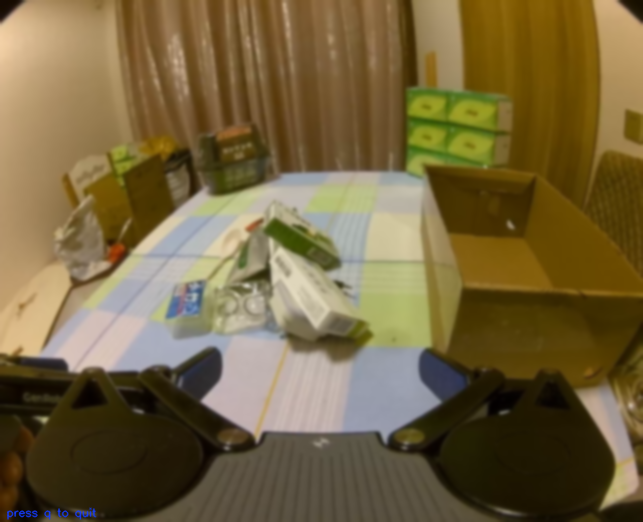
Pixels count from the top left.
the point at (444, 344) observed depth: 0.23 metres
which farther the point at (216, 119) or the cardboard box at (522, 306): the point at (216, 119)
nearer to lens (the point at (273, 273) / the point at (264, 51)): the point at (273, 273)
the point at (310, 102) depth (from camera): 1.43 metres
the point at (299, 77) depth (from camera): 1.34 metres
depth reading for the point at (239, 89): 1.35 metres
